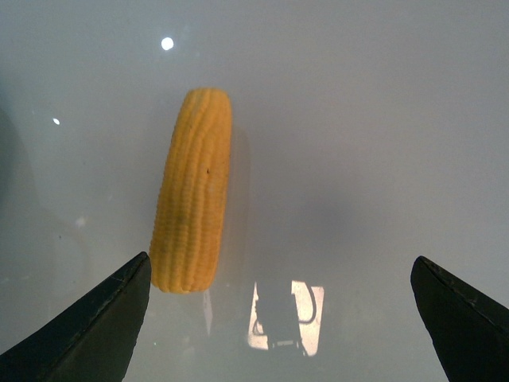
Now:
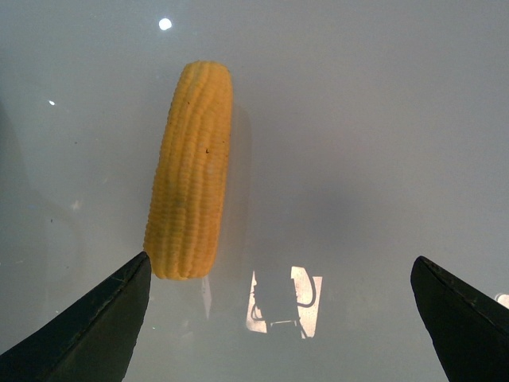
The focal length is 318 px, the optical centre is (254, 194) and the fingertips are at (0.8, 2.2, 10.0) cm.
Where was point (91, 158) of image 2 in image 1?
[98, 177]
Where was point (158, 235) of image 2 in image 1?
[162, 250]
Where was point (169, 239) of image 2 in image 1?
[172, 254]
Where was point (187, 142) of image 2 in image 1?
[189, 163]
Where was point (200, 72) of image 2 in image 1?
[202, 98]
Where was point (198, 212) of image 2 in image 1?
[200, 229]
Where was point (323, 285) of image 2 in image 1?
[323, 297]
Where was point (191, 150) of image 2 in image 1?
[193, 170]
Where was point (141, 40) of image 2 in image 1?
[145, 59]
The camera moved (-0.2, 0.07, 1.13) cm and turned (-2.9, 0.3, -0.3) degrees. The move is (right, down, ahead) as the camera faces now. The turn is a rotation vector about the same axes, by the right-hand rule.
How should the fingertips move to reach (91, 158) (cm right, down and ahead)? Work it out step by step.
In image 1: (98, 177)
Lens distortion: small
Corrected for the turn = (98, 177) rotated by (2.9, -0.3, 0.3) degrees = (95, 160)
Parallax in x = 95 - 91 = 4 px, too small to triangulate
Depth by eye ≈ 26.3 cm
Right of the camera = (x - centre x) * depth / focal length = (91 - 254) * 26.3 / 318 = -13.5 cm
Down from the camera = (y - centre y) * depth / focal length = (158 - 194) * 26.3 / 318 = -3.0 cm
Offset = (right, down, depth) - fingertips = (-13.5, -3.0, 26.3) - (0.8, 2.2, 10.0) = (-14.3, -5.2, 16.3) cm
Would the fingertips close on that exact spot? no
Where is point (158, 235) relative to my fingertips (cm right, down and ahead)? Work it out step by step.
In image 1: (162, 250)
Lens distortion: small
Corrected for the turn = (162, 250) rotated by (2.9, -0.3, 0.3) degrees = (161, 233)
Parallax in x = 161 - 158 = 3 px, too small to triangulate
Depth by eye ≈ 20.1 cm
Right of the camera = (x - centre x) * depth / focal length = (158 - 254) * 20.1 / 318 = -6.1 cm
Down from the camera = (y - centre y) * depth / focal length = (235 - 194) * 20.1 / 318 = 2.6 cm
Offset = (right, down, depth) - fingertips = (-6.1, 2.6, 20.1) - (0.8, 2.2, 10.0) = (-6.9, 0.4, 10.1) cm
Would the fingertips close on that exact spot? no
